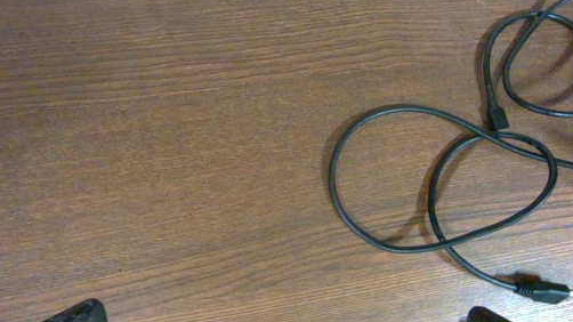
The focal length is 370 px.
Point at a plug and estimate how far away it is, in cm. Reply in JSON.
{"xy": [547, 292], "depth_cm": 32.0}
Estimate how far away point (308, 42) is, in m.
0.33
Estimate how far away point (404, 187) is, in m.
0.32
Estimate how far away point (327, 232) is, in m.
0.31
